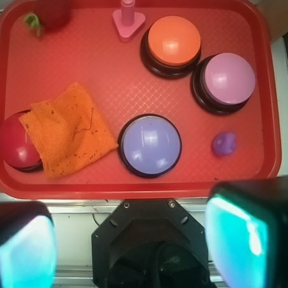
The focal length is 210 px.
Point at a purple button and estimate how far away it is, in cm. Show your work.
Position in the image: (149, 144)
Edges: (119, 146), (181, 146)
Apparent size = 181 - 119 = 62 px
True size ≈ 7.9 cm
Distance = focal length · true size / apparent size = 210 · 7.9 / 62 = 26.8 cm
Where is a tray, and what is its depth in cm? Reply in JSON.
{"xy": [129, 85], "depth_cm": 29.7}
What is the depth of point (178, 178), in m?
0.286
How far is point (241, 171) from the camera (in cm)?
28.9
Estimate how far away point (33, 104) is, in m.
0.241
